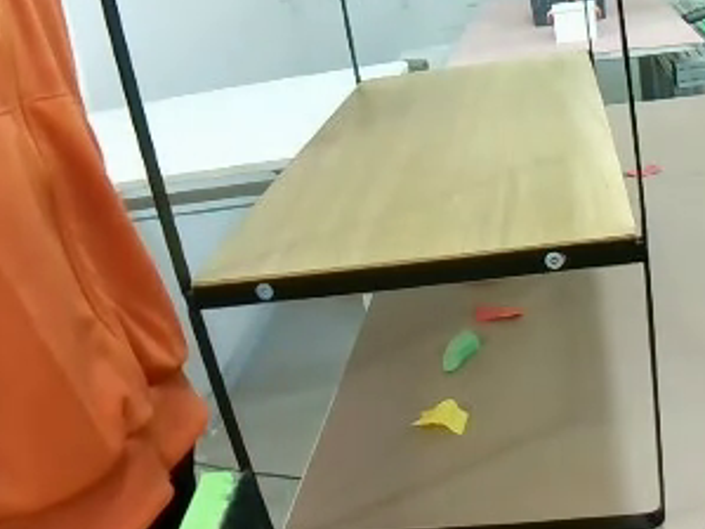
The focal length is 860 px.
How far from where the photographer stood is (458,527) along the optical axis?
1.421 feet

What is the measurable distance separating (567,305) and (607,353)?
7.9 centimetres

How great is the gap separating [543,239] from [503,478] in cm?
17.6

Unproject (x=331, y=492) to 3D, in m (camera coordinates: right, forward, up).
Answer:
(-0.013, 0.481, -0.131)

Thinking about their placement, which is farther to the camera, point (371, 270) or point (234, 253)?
point (234, 253)

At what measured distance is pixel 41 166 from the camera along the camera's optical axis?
608 mm

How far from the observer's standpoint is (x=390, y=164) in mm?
486

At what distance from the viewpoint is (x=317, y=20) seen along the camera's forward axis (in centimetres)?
359.8

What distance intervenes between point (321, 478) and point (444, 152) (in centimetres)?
20.3

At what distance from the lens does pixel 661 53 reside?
6.105ft

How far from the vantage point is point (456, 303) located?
2.191ft

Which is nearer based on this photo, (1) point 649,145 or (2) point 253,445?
(2) point 253,445

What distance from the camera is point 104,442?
0.59 m

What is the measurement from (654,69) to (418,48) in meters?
1.92

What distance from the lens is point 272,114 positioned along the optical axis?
1429 mm

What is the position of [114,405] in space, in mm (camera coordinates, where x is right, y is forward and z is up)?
(-177, 615, -105)

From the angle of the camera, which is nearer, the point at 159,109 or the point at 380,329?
the point at 380,329

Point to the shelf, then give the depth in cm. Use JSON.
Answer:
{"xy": [446, 149], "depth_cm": 49.1}
